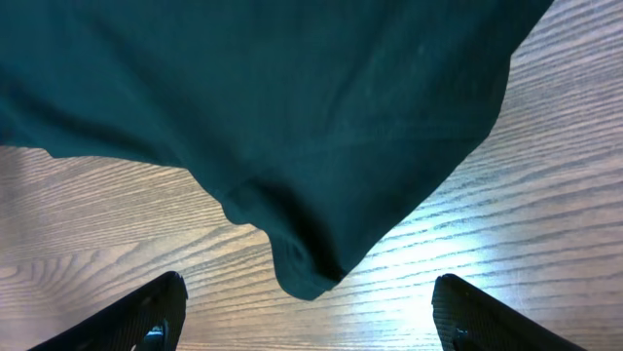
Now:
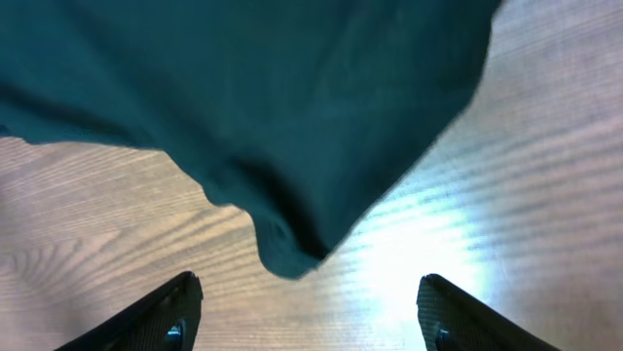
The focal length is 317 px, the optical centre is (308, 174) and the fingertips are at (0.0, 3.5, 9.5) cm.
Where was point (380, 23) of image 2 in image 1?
[401, 57]
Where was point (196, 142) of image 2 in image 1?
[217, 161]
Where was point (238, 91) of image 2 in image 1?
[261, 115]
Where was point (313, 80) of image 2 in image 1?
[334, 108]
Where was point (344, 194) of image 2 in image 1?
[360, 217]
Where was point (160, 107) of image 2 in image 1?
[184, 127]
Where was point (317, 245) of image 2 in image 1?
[333, 267]
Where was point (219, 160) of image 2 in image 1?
[239, 180]
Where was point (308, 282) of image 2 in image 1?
[321, 301]
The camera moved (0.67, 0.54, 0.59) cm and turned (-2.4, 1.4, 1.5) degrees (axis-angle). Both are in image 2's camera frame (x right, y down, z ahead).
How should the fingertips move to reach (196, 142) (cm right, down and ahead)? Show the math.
In image 1: (217, 161)
Lens distortion: small
Without the rotation = (217, 161) rotated by (2.4, -1.4, -1.5) degrees = (208, 150)
Disparity in x = 208 - 196 = 12 px
Pixels from centre = 208 - 308 = -100 px
Depth = (focal length * move right - pixels from centre * move ahead) / disparity = (317 * 0.67 - (-100) * 0.59) / 12 = (212.39 - (-59)) / 12 = 271.39 / 12 = 22.6 cm
Right of the camera = (x - centre x) * depth / focal length = (196 - 308) * 22.6 / 317 = -8.0 cm
Down from the camera = (y - centre y) * depth / focal length = (142 - 174) * 22.6 / 317 = -2.3 cm
Offset = (right, down, depth) - fingertips = (-8.0, -2.3, 22.6) - (0.0, 3.5, 9.5) = (-8.0, -5.8, 13.1) cm
Between the fingers? no
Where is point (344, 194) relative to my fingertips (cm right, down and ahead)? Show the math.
In image 1: (360, 217)
Lens distortion: small
Without the rotation = (360, 217) rotated by (2.4, -1.4, -1.5) degrees = (353, 202)
Disparity in x = 353 - 344 = 9 px, too small to triangulate
Depth by eye: about 20.6 cm
Right of the camera = (x - centre x) * depth / focal length = (344 - 308) * 20.6 / 317 = 2.3 cm
Down from the camera = (y - centre y) * depth / focal length = (194 - 174) * 20.6 / 317 = 1.3 cm
Offset = (right, down, depth) - fingertips = (2.3, 1.3, 20.6) - (0.0, 3.5, 9.5) = (2.3, -2.2, 11.1) cm
Between the fingers? no
